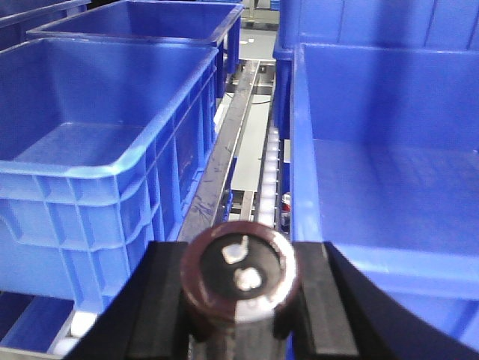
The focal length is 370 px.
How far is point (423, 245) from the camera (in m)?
0.436
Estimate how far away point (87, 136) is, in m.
0.650
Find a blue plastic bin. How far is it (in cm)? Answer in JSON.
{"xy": [107, 121], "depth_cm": 68.7}
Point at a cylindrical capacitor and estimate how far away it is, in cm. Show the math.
Location: (240, 274)
Opposite edges: (184, 290), (297, 290)
Size in the image = 297 − 184 = 113 px
Real size ≈ 2.6 cm
Depth = focal length × real size ÷ size in the image = 370 × 2.6 ÷ 113 = 8.5 cm
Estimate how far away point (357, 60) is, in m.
0.571
